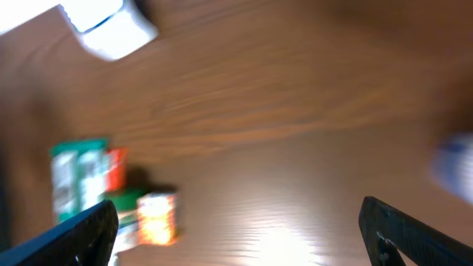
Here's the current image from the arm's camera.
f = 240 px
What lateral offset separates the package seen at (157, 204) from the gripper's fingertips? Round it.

left: 5 inches

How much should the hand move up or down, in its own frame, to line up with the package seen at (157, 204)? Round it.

down: 7 inches

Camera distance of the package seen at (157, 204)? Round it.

14 inches

